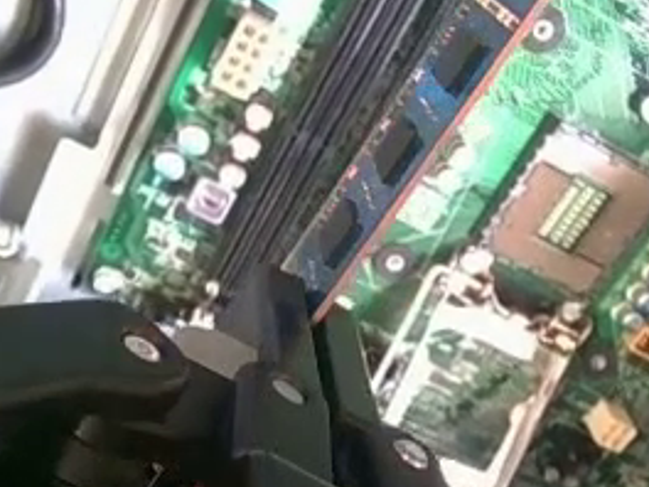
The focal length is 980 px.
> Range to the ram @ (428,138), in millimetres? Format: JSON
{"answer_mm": 148}
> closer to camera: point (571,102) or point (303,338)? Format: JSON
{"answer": "point (303,338)"}
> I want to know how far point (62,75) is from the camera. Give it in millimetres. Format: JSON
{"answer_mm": 276}
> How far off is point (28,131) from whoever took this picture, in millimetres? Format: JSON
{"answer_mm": 282}
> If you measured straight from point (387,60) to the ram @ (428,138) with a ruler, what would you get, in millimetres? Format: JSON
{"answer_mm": 118}
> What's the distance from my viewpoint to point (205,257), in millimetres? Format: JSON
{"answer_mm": 286}
